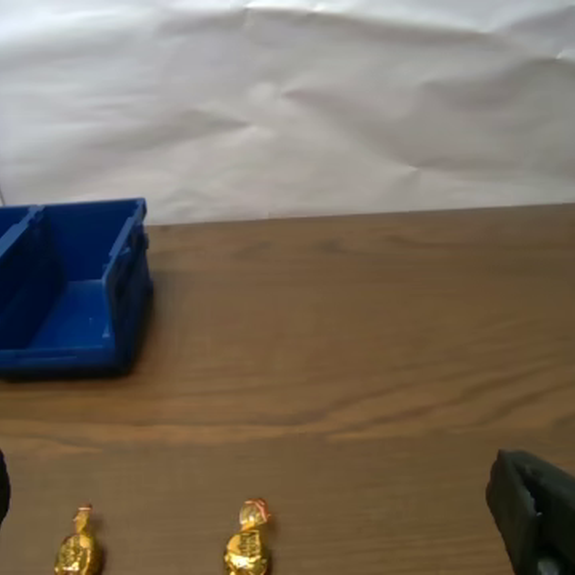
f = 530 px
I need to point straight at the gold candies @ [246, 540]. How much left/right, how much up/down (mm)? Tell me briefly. 5 mm left and 153 mm down should do it.
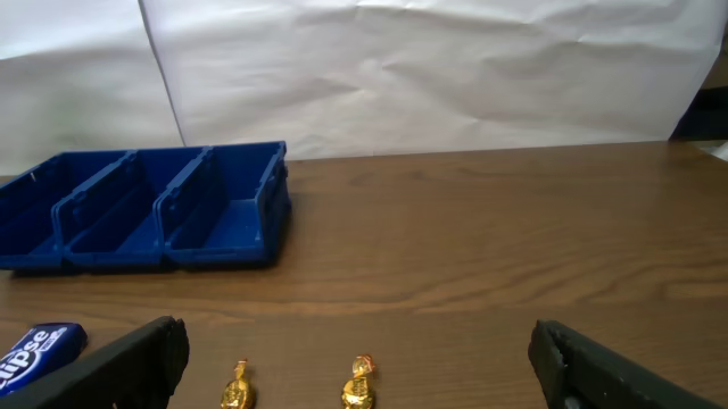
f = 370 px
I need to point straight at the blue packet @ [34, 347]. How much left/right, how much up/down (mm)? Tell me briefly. 251 mm left and 153 mm down should do it.
